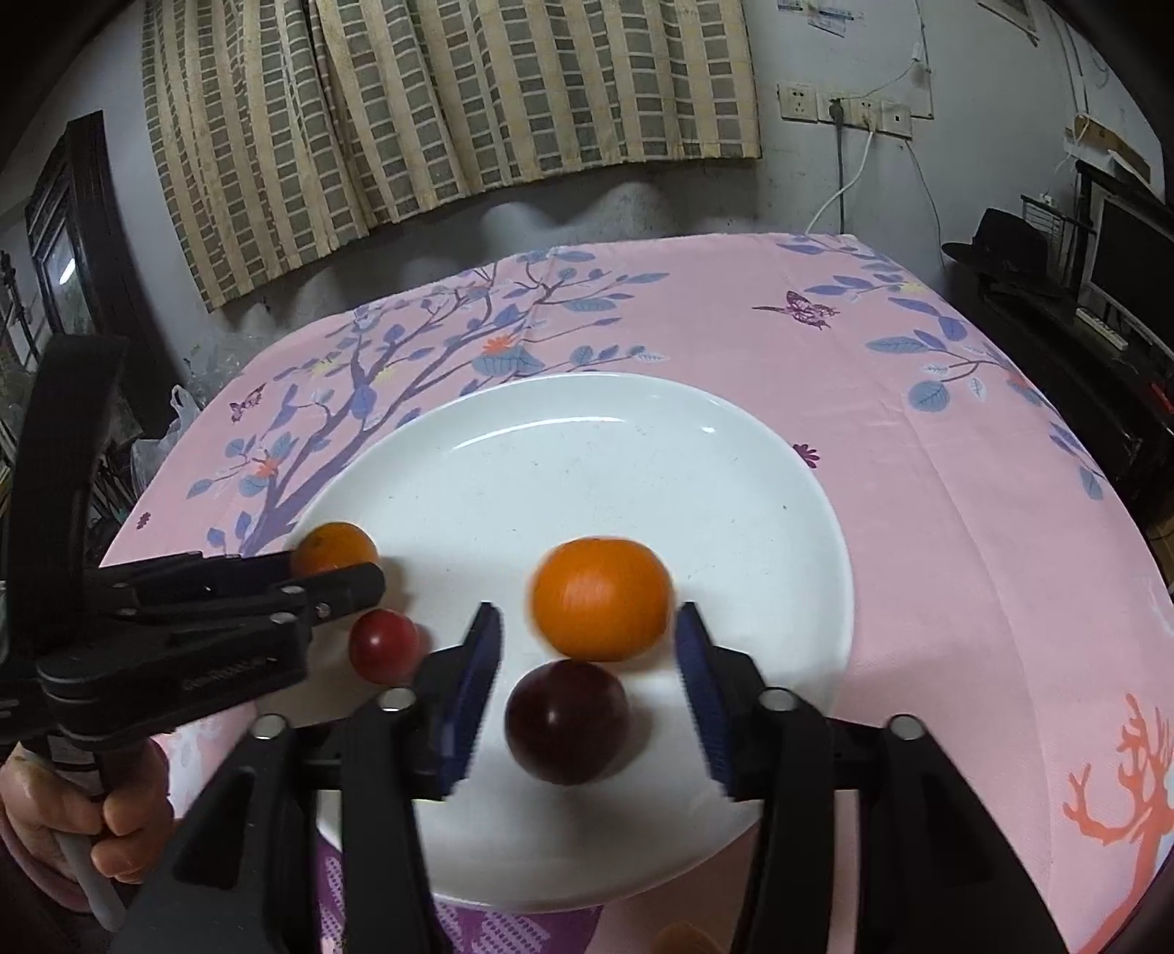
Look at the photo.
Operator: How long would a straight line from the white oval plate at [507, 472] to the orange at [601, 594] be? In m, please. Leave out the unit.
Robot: 0.135
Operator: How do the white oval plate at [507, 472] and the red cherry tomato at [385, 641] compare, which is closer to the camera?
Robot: red cherry tomato
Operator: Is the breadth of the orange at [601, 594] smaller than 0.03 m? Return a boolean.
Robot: false
